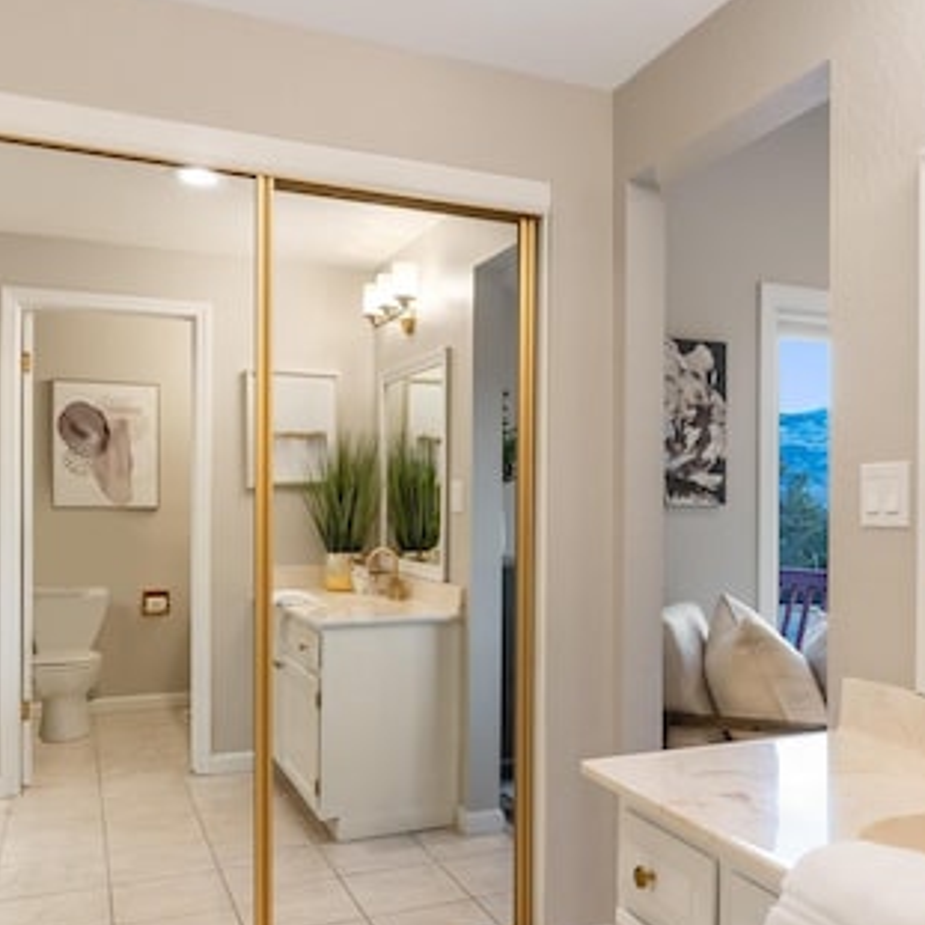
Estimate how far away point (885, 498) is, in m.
1.876
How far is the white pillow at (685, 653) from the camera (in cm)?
309.2
